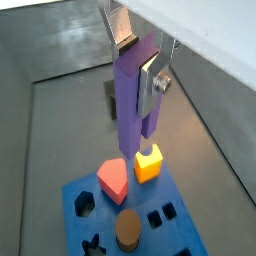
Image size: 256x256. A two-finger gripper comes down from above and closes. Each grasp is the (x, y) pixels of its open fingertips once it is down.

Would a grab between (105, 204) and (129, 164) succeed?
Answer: Yes

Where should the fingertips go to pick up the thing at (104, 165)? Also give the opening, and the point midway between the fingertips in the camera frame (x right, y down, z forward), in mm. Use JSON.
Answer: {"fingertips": [[93, 185], [132, 177]], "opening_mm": 78, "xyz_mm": [-24, 80, 316]}

